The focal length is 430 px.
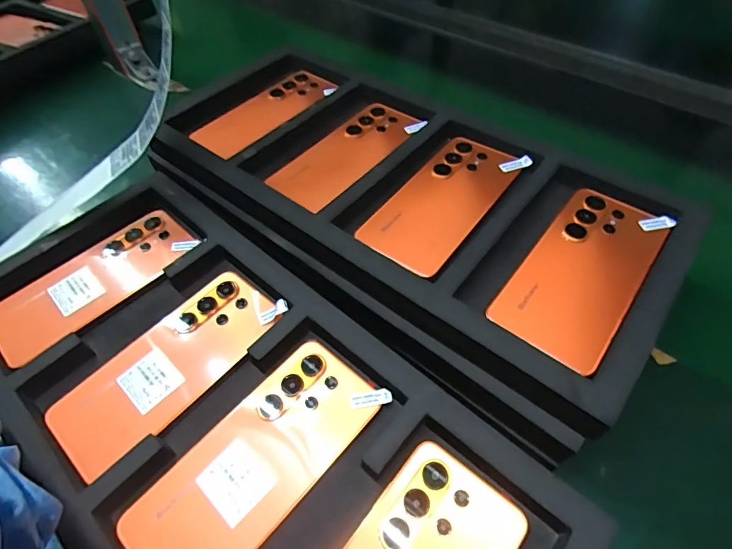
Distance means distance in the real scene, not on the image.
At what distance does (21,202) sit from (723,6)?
1.65 metres

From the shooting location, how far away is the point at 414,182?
0.39m

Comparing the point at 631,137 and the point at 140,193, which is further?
the point at 631,137

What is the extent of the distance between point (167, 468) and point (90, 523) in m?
0.05

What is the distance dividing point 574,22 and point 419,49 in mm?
867

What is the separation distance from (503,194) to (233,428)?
0.946ft

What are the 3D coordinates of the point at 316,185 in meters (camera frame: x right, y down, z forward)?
(-0.048, -0.087, 0.416)

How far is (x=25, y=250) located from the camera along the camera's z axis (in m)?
0.38

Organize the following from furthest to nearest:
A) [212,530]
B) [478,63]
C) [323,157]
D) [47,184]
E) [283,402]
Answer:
[478,63] → [47,184] → [323,157] → [283,402] → [212,530]

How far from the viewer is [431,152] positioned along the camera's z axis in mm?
409

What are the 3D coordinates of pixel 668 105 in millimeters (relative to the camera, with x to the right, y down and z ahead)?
(442, -247, 621)

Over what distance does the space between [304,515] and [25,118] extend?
663 mm

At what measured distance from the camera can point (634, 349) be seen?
0.886ft

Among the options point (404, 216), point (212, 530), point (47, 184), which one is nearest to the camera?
point (212, 530)

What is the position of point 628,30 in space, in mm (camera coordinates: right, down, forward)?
(801, -747, 1299)

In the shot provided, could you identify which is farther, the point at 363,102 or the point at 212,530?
the point at 363,102

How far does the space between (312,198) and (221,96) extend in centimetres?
16.5

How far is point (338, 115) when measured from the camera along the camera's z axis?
0.45 m

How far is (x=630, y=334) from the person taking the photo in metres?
0.28

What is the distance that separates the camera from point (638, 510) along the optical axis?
0.30 metres

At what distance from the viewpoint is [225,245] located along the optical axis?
14.83 inches

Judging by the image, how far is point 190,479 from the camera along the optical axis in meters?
0.27

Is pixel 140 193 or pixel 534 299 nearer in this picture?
pixel 534 299
